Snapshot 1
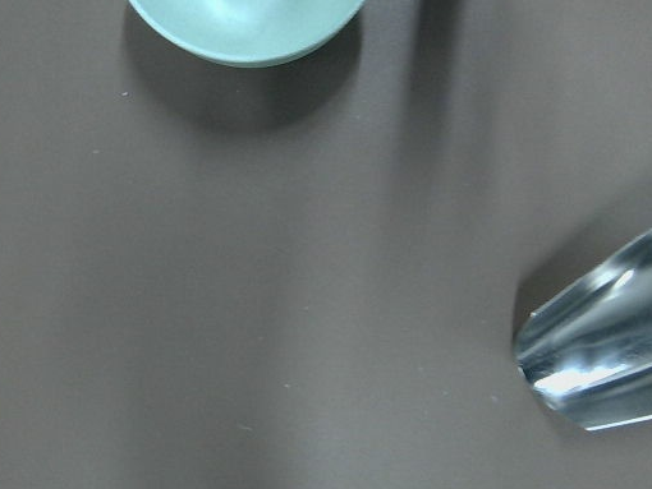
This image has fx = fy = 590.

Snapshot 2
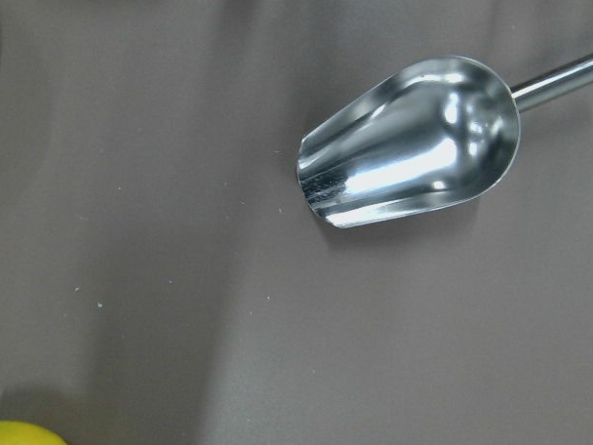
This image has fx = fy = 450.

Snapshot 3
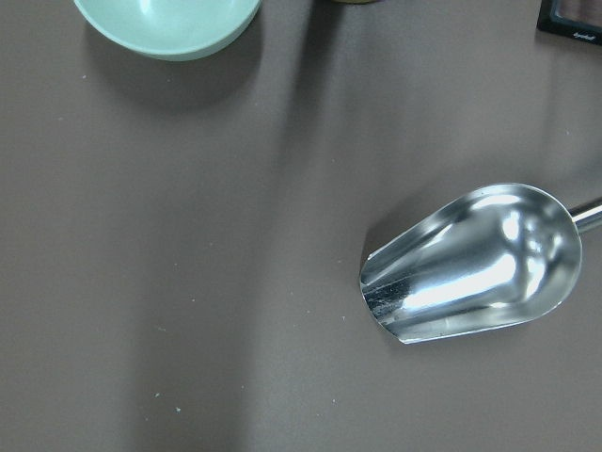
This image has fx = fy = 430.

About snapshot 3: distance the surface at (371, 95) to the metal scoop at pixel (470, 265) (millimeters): 146
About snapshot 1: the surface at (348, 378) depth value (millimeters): 335
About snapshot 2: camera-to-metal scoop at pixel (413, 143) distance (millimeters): 303
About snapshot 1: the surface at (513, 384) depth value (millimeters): 337
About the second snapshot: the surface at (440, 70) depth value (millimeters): 294
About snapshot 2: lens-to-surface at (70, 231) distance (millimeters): 320
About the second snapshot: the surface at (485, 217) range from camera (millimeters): 329
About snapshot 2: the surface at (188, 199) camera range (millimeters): 323
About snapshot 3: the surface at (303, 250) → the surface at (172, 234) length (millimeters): 100
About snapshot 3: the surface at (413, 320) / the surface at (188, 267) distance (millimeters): 172
